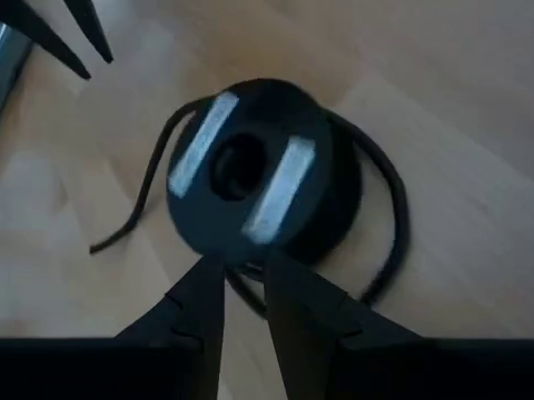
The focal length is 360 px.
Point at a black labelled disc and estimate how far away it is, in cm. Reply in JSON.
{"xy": [275, 116], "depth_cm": 12.4}
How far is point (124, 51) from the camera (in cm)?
25.0
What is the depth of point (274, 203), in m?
0.115
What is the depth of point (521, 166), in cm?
10.7
